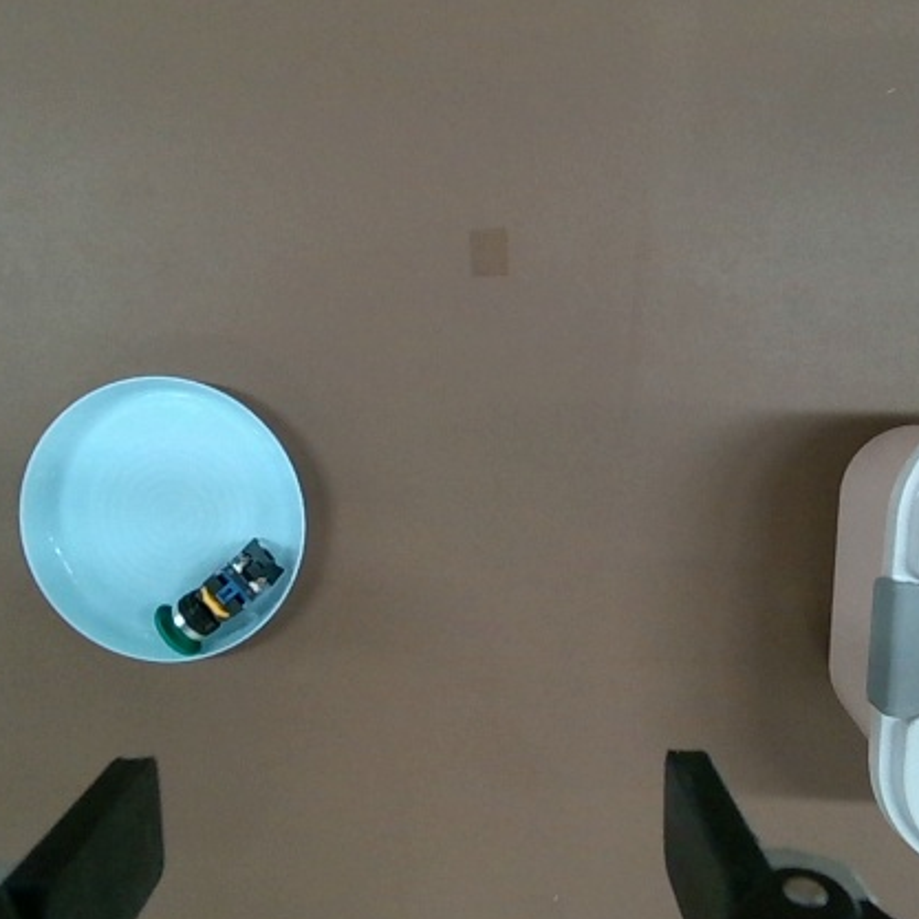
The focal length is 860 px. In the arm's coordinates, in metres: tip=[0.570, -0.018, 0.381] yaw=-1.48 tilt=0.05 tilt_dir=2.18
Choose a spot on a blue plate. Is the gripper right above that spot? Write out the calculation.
Blue plate: pixel (159, 474)
Spot straight below the gripper: (480, 475)
Offset right in the picture ≈ -0.209 m
Offset up in the picture ≈ 0.004 m
Picture right, in the arm's axes = (cos(yaw), sin(yaw)) = (cos(-1.48), sin(-1.48)) = (0.091, -0.996)
Picture up, in the arm's axes = (-sin(yaw), cos(yaw)) = (0.996, 0.091)
Move = offset right × picture right + offset up × picture up = -0.209 × (0.091, -0.996) + 0.004 × (0.996, 0.091) = (-0.015, 0.209) m
Target = tip + move = (0.570, -0.018) + (-0.015, 0.209) = (0.555, 0.191) m
Length of the move = √((-0.015)² + 0.209²) = 0.210 m
Lined up (within 0.02 m)? 0.210 ≥ 0.02, so no
